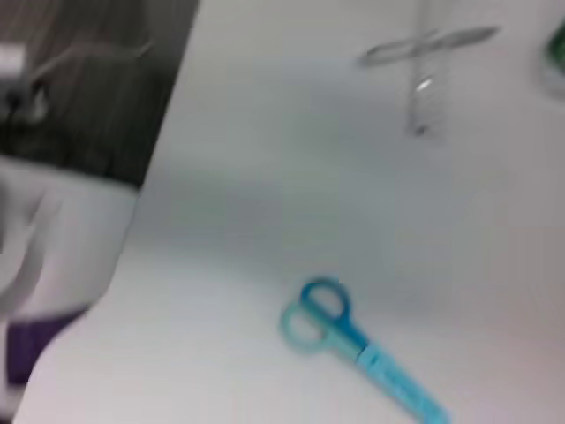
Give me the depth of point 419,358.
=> 0.354m
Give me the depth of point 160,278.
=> 0.349m
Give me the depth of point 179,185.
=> 0.383m
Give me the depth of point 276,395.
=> 0.328m
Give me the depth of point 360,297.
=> 0.367m
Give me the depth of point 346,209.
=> 0.397m
